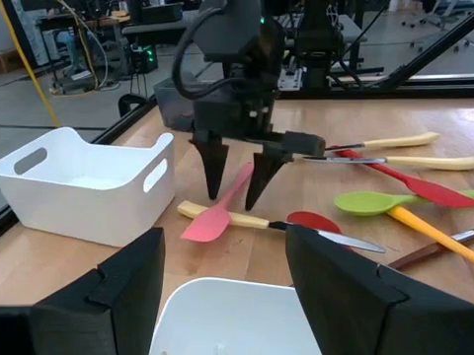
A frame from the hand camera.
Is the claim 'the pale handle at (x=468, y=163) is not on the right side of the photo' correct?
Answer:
no
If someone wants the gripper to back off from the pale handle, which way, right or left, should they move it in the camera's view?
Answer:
left
